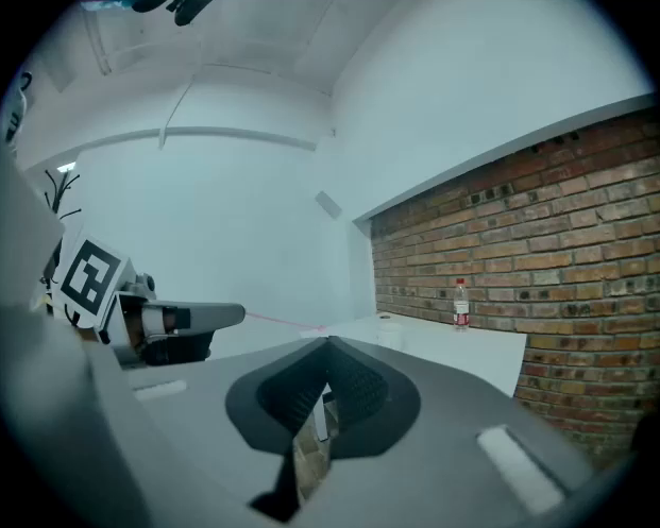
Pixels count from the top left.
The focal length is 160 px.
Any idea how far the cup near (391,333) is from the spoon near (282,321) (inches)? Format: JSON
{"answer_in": 28.0}
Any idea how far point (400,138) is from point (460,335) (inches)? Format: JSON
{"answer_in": 38.0}
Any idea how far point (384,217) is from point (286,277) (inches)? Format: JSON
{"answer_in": 30.1}
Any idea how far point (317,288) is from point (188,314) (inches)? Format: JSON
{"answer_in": 39.1}
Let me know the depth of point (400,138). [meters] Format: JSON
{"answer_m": 0.669}
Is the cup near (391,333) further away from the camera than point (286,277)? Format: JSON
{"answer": false}
